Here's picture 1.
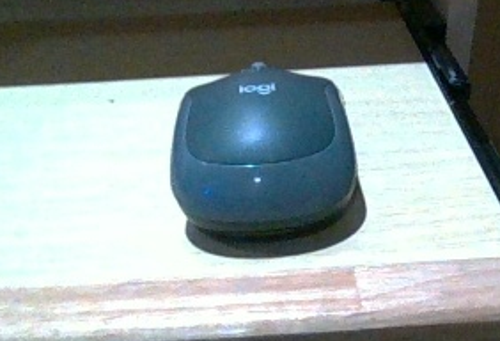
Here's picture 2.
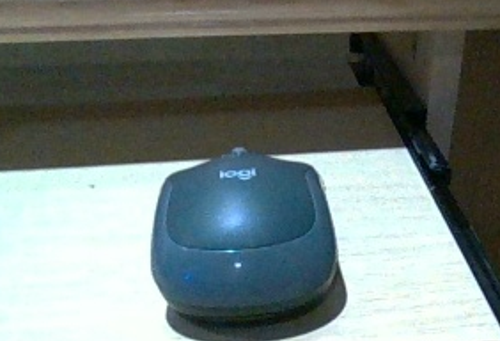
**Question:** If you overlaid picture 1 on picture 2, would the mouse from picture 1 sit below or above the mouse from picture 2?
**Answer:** above

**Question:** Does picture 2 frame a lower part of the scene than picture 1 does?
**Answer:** no

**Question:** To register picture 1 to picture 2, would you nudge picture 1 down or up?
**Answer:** down

